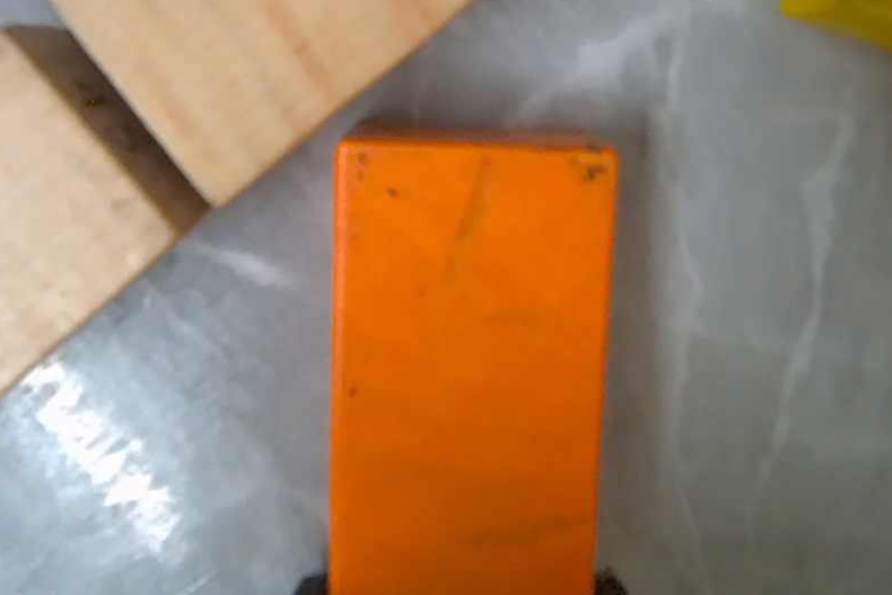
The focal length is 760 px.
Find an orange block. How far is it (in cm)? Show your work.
Position in the image: (472, 335)
Edge pixels: (329, 501), (597, 505)
Apparent size = √((597 − 329)² + (505 − 501)²) = 268 px
Physical size ≈ 2.8 cm
Depth = focal length × physical size ÷ apparent size = 760 × 2.8 ÷ 268 = 7.9 cm
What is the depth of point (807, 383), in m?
0.099
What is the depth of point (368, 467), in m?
0.080
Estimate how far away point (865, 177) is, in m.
0.095
